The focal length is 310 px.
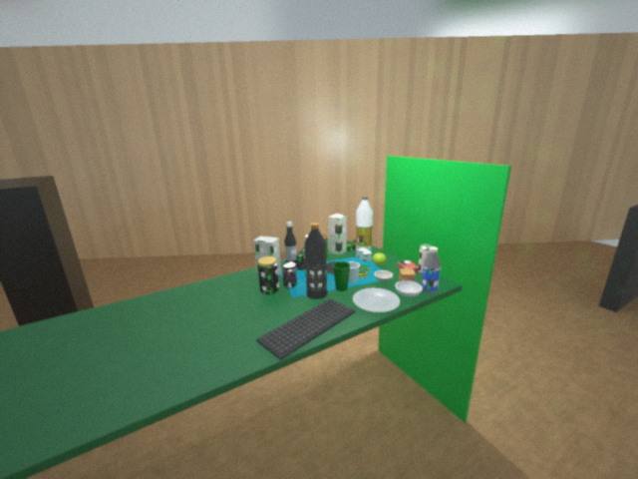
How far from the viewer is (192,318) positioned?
3.881ft

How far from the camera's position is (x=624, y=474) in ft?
4.868

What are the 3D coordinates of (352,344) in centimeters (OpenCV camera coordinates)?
(25.8, 81.3, 241.9)

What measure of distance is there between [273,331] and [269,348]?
82mm

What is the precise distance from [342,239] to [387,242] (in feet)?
1.433

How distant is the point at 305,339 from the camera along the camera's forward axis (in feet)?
3.366

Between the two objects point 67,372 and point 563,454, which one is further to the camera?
point 563,454

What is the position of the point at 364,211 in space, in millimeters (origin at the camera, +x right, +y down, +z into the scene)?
(242, -151, 1667)

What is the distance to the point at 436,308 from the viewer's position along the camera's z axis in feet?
5.828

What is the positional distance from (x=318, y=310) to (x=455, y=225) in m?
0.851

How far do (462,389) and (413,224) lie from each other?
954mm

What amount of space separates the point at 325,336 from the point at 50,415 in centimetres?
76.0

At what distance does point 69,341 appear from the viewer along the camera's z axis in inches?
42.19

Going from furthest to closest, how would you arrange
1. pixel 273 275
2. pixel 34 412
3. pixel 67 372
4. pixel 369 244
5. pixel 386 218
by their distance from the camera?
pixel 386 218 > pixel 369 244 > pixel 273 275 > pixel 67 372 > pixel 34 412

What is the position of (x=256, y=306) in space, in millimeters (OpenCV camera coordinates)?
(-249, 269, 1251)

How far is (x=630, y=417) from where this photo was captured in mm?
1765

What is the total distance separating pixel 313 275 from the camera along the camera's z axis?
1.254 metres

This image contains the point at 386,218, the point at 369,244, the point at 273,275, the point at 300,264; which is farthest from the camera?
the point at 386,218

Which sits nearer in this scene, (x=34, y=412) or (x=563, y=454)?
(x=34, y=412)

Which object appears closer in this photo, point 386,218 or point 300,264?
point 300,264

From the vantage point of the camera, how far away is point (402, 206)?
1.846 metres

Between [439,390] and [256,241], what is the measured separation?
142.0 cm

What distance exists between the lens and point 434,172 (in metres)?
1.607
